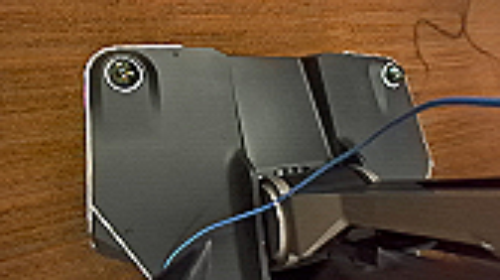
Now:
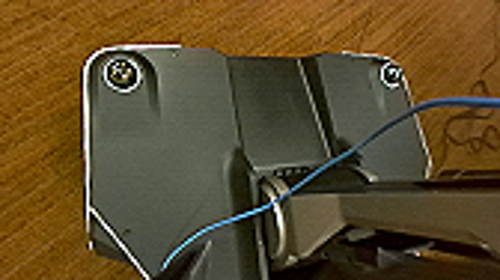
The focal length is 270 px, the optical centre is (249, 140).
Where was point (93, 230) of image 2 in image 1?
[96, 230]
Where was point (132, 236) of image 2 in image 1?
[134, 236]
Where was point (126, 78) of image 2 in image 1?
[126, 78]
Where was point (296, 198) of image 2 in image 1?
[298, 198]
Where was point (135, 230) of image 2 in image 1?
[137, 230]
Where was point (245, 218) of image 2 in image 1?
[245, 218]
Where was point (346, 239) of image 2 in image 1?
[348, 239]
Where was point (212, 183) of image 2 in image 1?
[213, 182]
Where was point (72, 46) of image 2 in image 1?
[73, 46]
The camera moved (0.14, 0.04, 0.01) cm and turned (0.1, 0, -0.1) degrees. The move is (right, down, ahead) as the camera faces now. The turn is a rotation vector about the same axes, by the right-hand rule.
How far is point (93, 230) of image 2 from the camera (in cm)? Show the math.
In image 1: (96, 230)
Lens distortion: small
With the camera's turn undone = (96, 230) rotated by (-0.1, 0, 0.1) degrees = (96, 230)
Parallax in x = 96 - 93 = 3 px, too small to triangulate
Depth by eye ~ 35.8 cm
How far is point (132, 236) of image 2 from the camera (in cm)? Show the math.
In image 1: (134, 236)
Lens distortion: small
With the camera's turn undone = (134, 236) rotated by (-0.1, 0, 0.1) degrees = (134, 236)
Parallax in x = 134 - 132 = 2 px, too small to triangulate
Depth by eye ~ 36.0 cm
